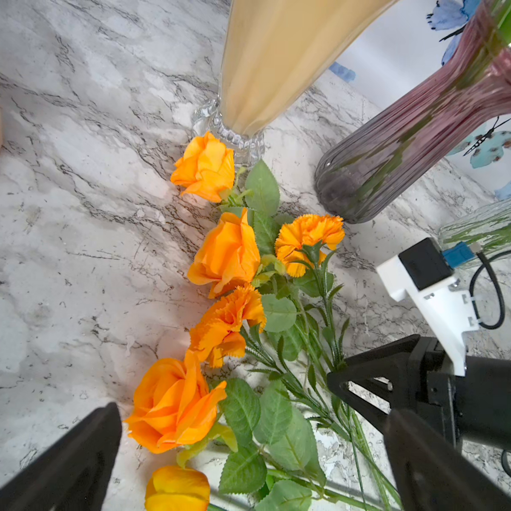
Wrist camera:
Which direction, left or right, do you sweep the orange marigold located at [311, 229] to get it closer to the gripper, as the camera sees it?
Left.
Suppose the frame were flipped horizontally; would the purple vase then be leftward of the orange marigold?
Yes.
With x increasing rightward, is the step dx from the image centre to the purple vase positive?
Yes.
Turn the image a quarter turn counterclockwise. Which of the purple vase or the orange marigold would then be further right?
The orange marigold.
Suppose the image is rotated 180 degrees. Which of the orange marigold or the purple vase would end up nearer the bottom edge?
The purple vase.
